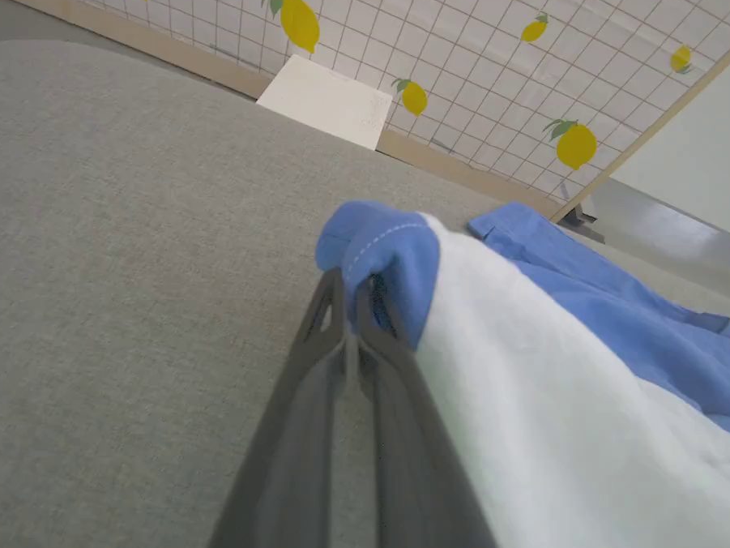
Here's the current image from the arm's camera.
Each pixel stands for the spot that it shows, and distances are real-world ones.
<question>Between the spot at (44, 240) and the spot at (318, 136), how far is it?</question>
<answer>8.5 inches.</answer>
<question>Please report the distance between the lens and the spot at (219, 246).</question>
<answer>9.2 inches.</answer>
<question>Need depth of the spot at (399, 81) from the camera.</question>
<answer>29.9 inches.</answer>
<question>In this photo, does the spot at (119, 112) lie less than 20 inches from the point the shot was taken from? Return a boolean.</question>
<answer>True</answer>
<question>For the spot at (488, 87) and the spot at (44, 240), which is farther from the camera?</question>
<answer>The spot at (488, 87).</answer>
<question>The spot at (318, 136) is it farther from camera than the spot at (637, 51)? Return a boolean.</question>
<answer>False</answer>
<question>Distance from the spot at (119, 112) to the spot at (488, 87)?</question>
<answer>26.2 inches.</answer>
